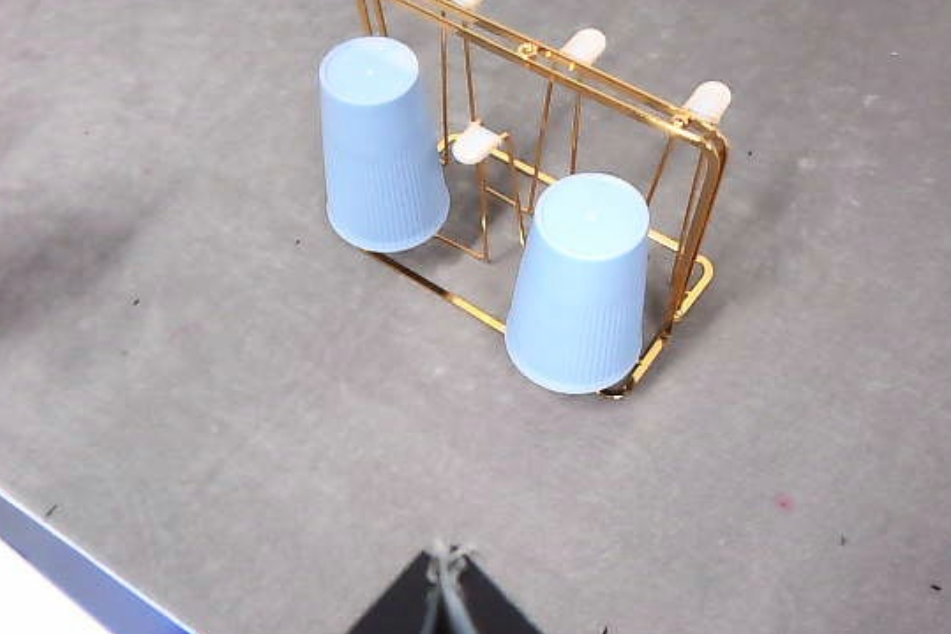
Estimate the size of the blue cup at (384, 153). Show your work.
Physical size ≈ 12.2 cm
Edge pixels: (377, 38), (391, 251)
Size in pixels = sqrt((391 - 377)^2 + (251 - 38)^2) = 213 px
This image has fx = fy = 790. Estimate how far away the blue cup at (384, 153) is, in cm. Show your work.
Distance from the camera = focal length * physical size / size in pixels = 790 * 12.2 / 213 = 45.2 cm
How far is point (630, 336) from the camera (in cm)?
44.1
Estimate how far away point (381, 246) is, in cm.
50.8
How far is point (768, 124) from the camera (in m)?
0.588
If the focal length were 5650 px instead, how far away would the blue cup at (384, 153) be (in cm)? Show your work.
Distance from the camera = focal length * physical size / size in pixels = 5650 * 12.2 / 213 = 323.6 cm
